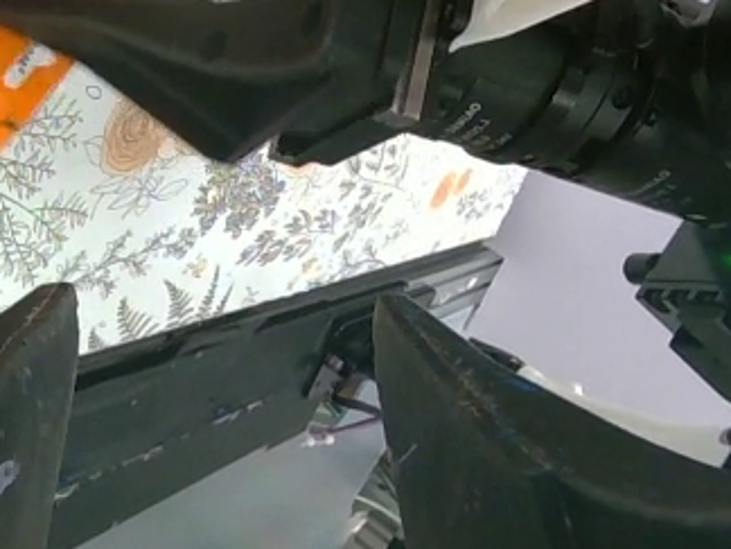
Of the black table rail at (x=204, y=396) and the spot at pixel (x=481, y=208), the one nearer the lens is the black table rail at (x=204, y=396).
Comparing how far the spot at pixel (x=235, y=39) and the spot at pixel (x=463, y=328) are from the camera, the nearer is the spot at pixel (x=235, y=39).
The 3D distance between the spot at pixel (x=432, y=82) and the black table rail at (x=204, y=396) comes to 387 mm.
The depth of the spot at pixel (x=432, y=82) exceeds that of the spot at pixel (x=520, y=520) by 107 mm.
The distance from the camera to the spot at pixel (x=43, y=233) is 327 mm.
